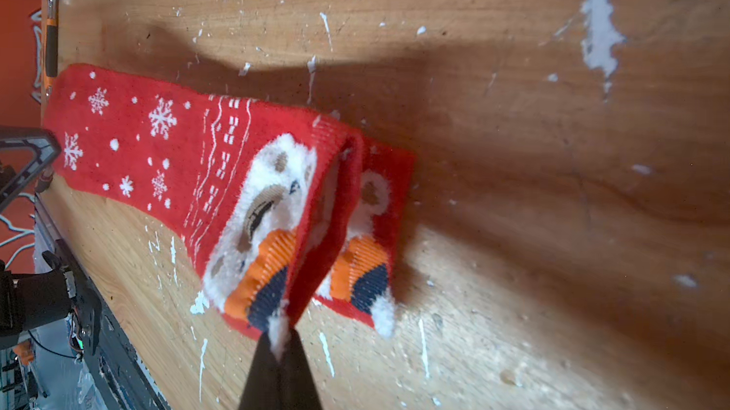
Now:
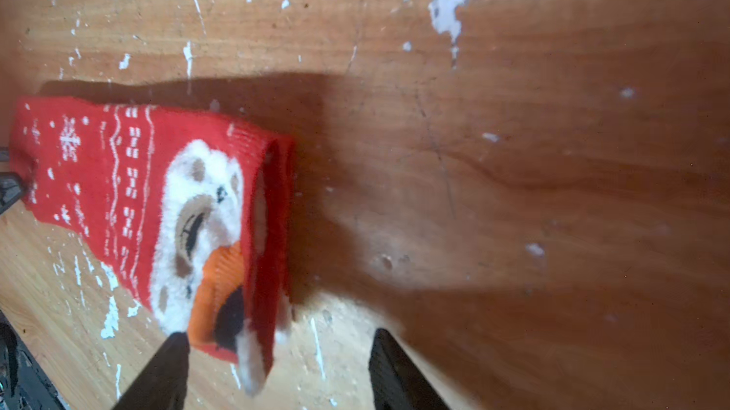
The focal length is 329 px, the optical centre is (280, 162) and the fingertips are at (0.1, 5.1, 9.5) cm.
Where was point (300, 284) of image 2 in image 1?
[410, 286]
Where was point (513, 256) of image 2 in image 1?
[658, 284]
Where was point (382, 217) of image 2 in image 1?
[509, 233]
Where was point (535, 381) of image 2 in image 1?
out of view
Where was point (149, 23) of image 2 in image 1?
[274, 37]
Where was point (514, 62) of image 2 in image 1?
[675, 101]
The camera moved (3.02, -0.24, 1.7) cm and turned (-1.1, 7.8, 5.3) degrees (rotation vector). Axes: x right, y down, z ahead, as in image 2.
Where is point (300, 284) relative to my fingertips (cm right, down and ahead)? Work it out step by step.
Same point in image 1: (410, 286)
Lens distortion: small
Without the rotation = (410, 286) rotated by (1.1, -7.8, -5.3) degrees = (370, 264)
Parallax in x = 370 - 300 = 70 px
Pixels from centre = 370 - 280 = 90 px
Depth = (focal length · move right - pixels from centre · move ahead) / parallax = (329 · 3.02 - 90 · 1.7) / 70 = (993.58 - 153) / 70 = 840.58 / 70 = 12.0 cm
Right of the camera ≈ 0.7 cm
Down from the camera ≈ 4.1 cm
Offset = (right, down, depth) - fingertips = (0.7, 4.1, 12.0) - (0.1, 5.1, 9.5) = (0.6, -1.0, 2.5) cm
Is that point where the fingertips would close? no
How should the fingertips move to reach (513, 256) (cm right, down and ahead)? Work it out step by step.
Same point in image 1: (658, 284)
Lens distortion: small
Without the rotation = (658, 284) rotated by (1.1, -7.8, -5.3) degrees = (574, 233)
Parallax in x = 574 - 513 = 61 px
Pixels from centre = 574 - 280 = 294 px
Depth = (focal length · move right - pixels from centre · move ahead) / parallax = (329 · 3.02 - 294 · 1.7) / 61 = (993.58 - 499.8) / 61 = 493.78 / 61 = 8.1 cm
Right of the camera = (x - centre x) · depth / focal length = (513 - 280) · 8.1 / 329 = 5.7 cm
Down from the camera = (y - centre y) · depth / focal length = (256 - 162) · 8.1 / 329 = 2.3 cm
Offset = (right, down, depth) - fingertips = (5.7, 2.3, 8.1) - (0.1, 5.1, 9.5) = (5.6, -2.8, -1.4) cm
Is that point where the fingertips would close? no
